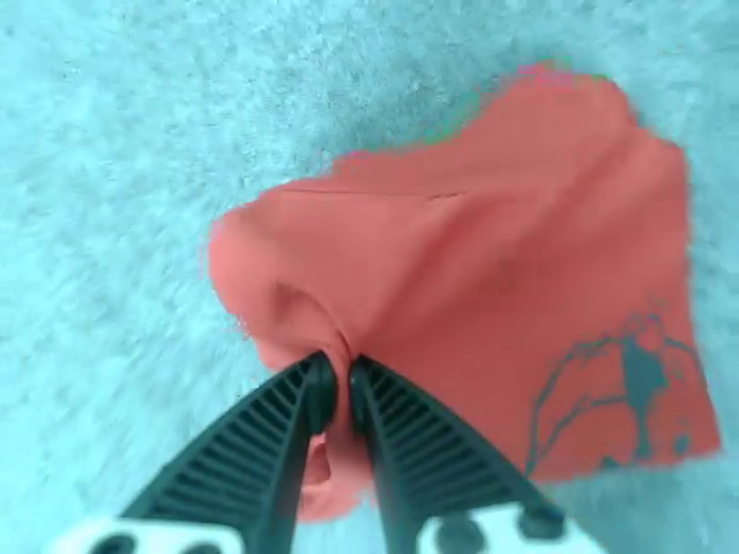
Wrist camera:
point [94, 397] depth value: 281 mm
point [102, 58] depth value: 280 mm
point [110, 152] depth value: 279 mm
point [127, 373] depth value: 278 mm
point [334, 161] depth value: 256 mm
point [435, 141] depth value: 247 mm
